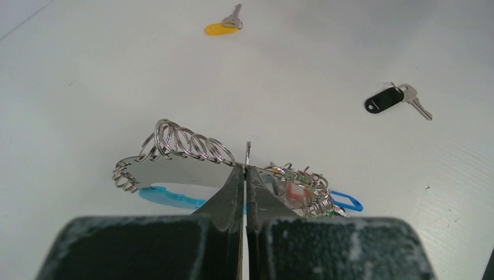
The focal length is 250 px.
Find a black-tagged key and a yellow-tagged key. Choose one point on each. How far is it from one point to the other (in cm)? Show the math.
Black-tagged key: at (390, 96), depth ≈ 30.0 cm
Yellow-tagged key: at (215, 29), depth ≈ 36.7 cm
Gap in the image plane ≈ 24.5 cm
Depth gap = 36.7 - 30.0 = 6.7 cm
Straight-line distance = √(gap in the image plane² + depth gap²) = √(24.5² + 6.7²) = 25.4 cm
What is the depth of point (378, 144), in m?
0.281
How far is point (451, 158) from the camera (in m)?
0.268
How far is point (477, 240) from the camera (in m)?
0.237
